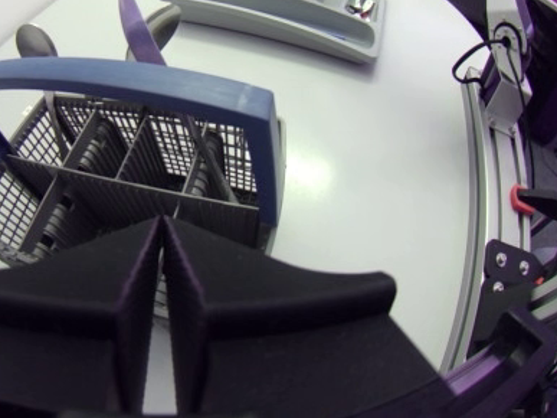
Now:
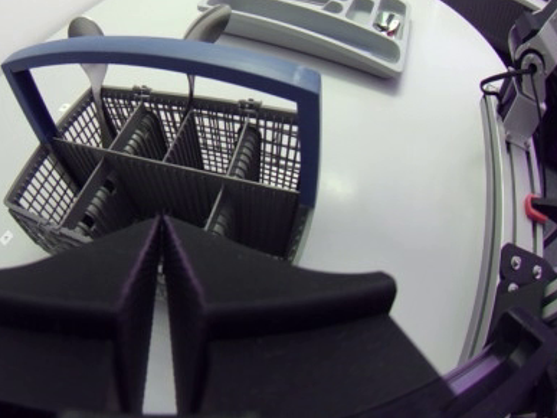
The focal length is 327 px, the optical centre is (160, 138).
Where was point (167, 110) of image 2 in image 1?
[122, 116]
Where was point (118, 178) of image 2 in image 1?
[75, 193]
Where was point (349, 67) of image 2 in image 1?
[321, 53]
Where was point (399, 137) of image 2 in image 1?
[375, 126]
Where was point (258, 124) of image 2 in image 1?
[218, 129]
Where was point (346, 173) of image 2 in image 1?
[319, 168]
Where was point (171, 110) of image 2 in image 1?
[127, 116]
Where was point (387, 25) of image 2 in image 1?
[361, 6]
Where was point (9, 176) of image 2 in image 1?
out of view
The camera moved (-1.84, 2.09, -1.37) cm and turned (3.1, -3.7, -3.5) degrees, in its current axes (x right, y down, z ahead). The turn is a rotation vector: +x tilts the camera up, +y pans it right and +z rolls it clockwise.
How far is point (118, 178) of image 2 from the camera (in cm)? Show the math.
Match in image 1: (75, 193)
Lens distortion: small
Corrected for the turn = (75, 193) rotated by (-3.1, 3.7, 3.5) degrees = (93, 206)
Shift in y = 206 − 178 = 28 px
Pixels from centre = 206 − 138 = 68 px
Depth = (focal length × move down − pixels from centre × move ahead) ÷ shift = (327 × 2.09 − 68 × (-1.37)) ÷ 28 = (683.43 − (-93.16)) ÷ 28 = 776.59 ÷ 28 = 27.7 cm
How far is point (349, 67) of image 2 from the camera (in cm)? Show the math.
Match in image 1: (321, 53)
Lens distortion: too large to triangulate
Depth by eye ≈ 43.4 cm
